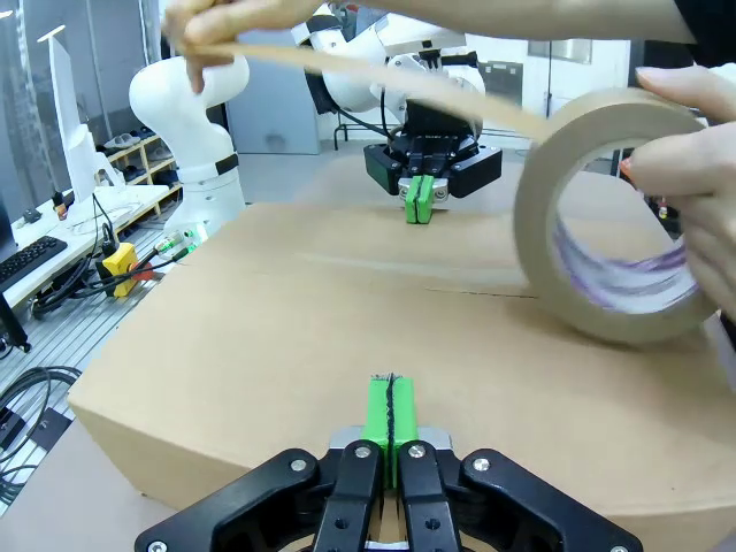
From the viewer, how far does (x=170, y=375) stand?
18.9 cm

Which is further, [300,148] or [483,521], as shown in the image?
[300,148]

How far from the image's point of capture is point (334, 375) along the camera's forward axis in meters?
0.19

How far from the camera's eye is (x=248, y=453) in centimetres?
15.3

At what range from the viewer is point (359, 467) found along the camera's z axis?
3.88 inches

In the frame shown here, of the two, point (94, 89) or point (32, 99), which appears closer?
point (32, 99)

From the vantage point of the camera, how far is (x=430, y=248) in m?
0.27

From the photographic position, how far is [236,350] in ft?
0.66

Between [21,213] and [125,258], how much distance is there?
2.29 m

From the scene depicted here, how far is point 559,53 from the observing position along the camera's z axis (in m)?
3.11

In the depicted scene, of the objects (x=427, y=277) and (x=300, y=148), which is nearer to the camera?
(x=427, y=277)

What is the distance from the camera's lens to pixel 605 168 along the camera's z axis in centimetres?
331.7

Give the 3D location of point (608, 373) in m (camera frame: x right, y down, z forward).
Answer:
(0.113, 0.041, 0.170)

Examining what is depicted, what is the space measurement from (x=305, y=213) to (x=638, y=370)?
0.27 metres

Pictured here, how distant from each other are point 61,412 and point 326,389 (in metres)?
0.53

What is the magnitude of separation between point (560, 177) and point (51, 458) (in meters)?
0.40

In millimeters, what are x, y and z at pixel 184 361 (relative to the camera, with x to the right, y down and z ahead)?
(-94, 39, 197)
